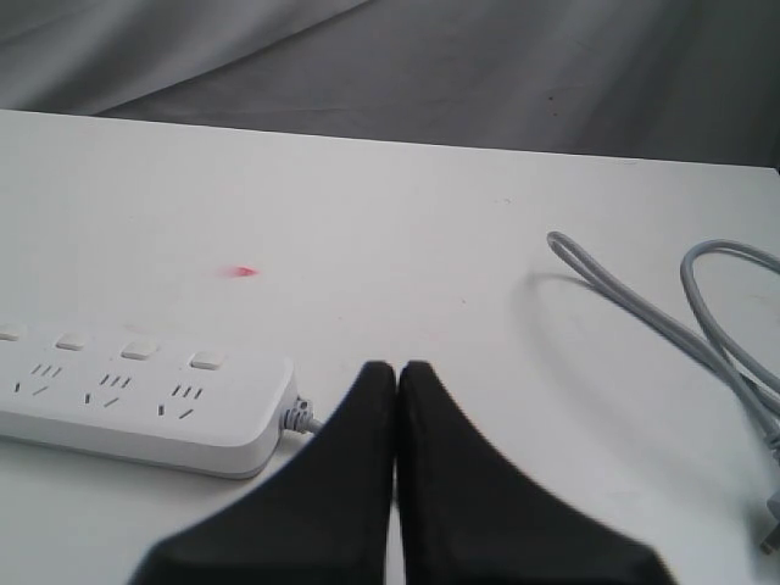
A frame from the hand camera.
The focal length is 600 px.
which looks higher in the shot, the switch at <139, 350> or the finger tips In the shot, the switch at <139, 350> appears higher than the finger tips.
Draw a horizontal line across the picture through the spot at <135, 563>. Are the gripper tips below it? No.
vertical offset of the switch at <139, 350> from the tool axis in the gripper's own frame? The TCP, moving up or down in the gripper frame to center on the switch at <139, 350>, needs to go 9.5 cm down.
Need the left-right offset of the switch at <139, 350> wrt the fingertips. Maybe 14.4 cm to the left.
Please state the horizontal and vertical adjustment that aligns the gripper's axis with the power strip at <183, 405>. It's 10.7 cm to the left and 10.4 cm down in the gripper's frame.
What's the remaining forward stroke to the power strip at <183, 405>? Around 17.1 cm forward.
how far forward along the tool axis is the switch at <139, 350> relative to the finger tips Around 21.3 cm forward.
